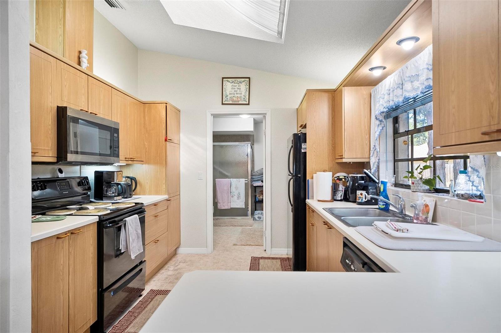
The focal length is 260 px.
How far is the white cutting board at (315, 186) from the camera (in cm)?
301.4
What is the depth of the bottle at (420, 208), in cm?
178.4
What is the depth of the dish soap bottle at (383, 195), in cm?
227.3
